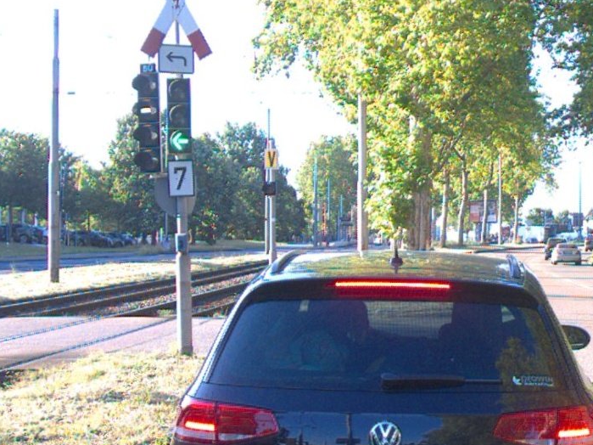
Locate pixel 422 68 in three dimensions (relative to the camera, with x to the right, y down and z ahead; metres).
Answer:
(3.44, -4.03, 37.52)

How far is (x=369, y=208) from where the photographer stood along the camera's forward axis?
4090 cm

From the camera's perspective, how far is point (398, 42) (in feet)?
134

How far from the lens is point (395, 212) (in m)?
40.7

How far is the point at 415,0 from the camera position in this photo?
3687cm

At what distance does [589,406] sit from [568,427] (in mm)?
121

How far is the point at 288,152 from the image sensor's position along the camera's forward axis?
92.7ft

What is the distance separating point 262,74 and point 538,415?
59.0m

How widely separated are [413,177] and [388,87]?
9.13ft

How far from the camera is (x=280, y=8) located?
61201 mm

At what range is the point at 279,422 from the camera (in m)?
4.78

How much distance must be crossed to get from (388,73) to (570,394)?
123 feet

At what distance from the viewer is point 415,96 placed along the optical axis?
4182 cm

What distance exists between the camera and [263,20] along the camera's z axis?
61.8 meters

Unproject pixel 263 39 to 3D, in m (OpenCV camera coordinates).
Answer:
(-1.56, -8.32, 65.97)

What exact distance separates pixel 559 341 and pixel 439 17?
29.6m

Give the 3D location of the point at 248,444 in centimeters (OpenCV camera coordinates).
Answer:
(-17, 75, 487)

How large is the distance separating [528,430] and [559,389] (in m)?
0.18
